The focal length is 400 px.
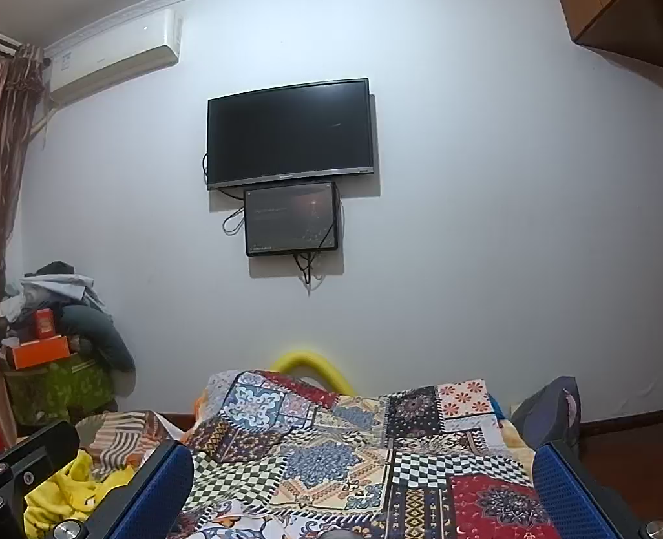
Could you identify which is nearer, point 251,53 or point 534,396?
point 534,396

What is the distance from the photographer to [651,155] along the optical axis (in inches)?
59.07

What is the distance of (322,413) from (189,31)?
1.985 metres

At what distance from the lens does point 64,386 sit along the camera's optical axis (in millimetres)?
1428

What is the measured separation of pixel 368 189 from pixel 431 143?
0.345 m

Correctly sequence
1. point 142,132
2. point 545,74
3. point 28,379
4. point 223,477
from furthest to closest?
point 142,132 > point 545,74 > point 28,379 > point 223,477

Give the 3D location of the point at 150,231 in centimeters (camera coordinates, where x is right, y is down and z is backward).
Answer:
(-87.4, -21.0, -179.5)

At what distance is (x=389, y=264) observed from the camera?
167.9 centimetres

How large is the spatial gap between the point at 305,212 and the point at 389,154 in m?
0.437

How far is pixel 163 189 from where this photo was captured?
1783mm

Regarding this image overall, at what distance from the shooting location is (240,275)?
1.755 m

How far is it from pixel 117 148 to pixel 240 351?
4.077 feet

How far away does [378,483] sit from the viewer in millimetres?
520

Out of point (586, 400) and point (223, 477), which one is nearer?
point (223, 477)

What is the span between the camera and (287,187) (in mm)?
1648

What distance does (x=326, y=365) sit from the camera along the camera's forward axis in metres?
1.712

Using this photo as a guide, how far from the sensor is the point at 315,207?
1.638 meters

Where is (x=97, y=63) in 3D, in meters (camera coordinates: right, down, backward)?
(-1.261, -1.167, -1.683)

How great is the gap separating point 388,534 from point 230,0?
229.8cm

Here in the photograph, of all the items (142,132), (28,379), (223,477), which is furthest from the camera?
(142,132)

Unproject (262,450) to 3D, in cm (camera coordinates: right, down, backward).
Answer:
(-14.2, 35.4, -72.6)

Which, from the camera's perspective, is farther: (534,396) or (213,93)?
(213,93)

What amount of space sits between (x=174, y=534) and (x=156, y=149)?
5.870 feet
